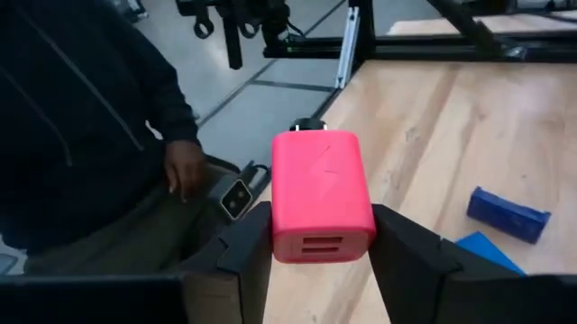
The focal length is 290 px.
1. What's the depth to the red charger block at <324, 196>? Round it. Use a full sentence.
The camera is separated from the red charger block at <324, 196> by 9 cm.
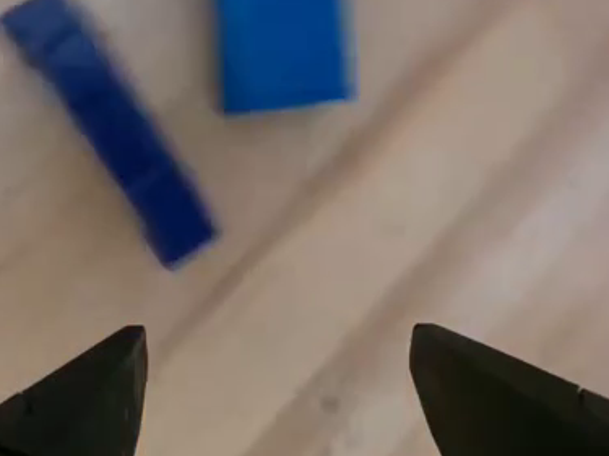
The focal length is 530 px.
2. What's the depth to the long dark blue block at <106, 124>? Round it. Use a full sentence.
The camera is separated from the long dark blue block at <106, 124> by 11 cm.
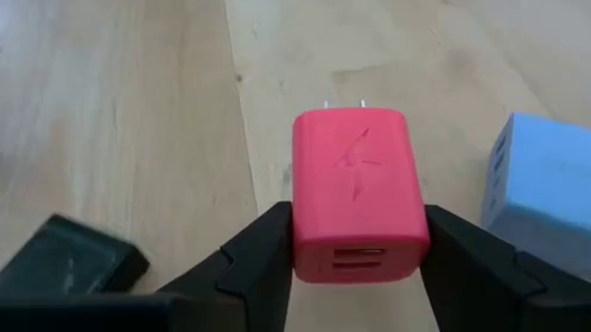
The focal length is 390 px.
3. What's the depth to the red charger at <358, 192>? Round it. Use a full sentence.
The camera is separated from the red charger at <358, 192> by 9 cm.
